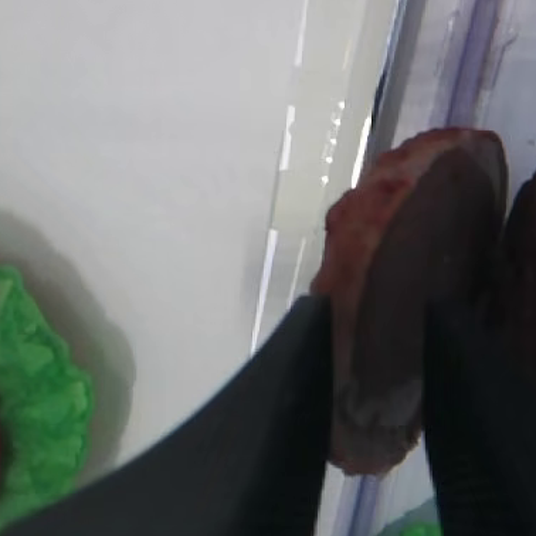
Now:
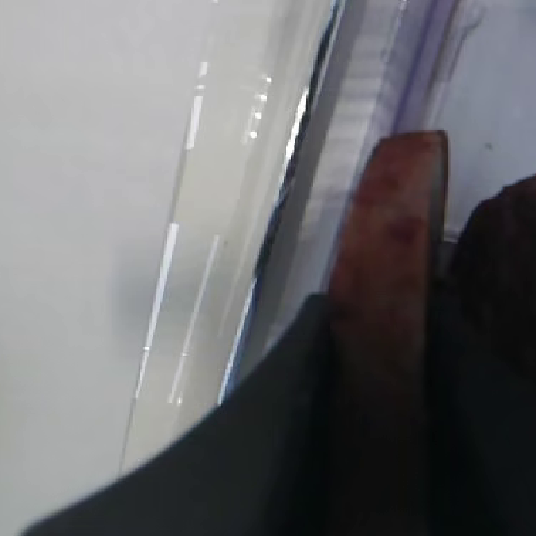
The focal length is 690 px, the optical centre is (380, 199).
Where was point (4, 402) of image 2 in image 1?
[147, 367]
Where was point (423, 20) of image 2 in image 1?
[468, 41]
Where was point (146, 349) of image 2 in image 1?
[256, 321]
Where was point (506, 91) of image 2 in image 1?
out of view
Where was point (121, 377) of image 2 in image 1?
[236, 346]
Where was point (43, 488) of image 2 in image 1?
hidden
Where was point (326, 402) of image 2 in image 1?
on the gripper
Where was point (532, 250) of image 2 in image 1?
out of view
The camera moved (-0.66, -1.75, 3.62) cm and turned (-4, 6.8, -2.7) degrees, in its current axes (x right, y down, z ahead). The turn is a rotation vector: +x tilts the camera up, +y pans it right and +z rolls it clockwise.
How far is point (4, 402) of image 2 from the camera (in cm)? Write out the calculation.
In image 1: (147, 367)
Lens distortion: too large to triangulate
Depth by eye: about 17.9 cm
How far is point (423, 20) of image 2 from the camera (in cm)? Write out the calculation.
In image 1: (468, 41)
Lens distortion: small
Corrected for the turn = (468, 41) rotated by (4, -6.8, 2.7) degrees = (395, -7)
Disparity in x = 395 - 423 = -28 px
Pixels from centre = 395 - 380 = 15 px
Depth = (focal length * move right - pixels from centre * move ahead) / disparity = (690 * (-0.66) - 15 * 3.62) / (-28) = (-455.4 - 54.3) / (-28) = -509.7 / (-28) = 18.2 cm
